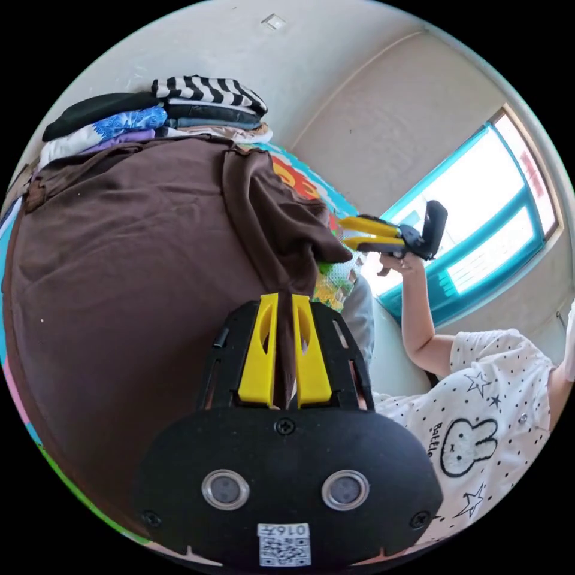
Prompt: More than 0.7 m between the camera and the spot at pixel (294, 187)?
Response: No

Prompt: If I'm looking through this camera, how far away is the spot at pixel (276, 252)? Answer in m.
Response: The camera is 0.279 m from the spot at pixel (276, 252).

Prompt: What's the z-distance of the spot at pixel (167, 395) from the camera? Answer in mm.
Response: The depth is 126 mm.

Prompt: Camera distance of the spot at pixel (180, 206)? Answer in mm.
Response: The depth is 223 mm.

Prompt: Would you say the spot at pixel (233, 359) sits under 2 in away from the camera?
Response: No

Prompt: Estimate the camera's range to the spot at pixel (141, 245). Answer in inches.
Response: Depth: 6.7 in.

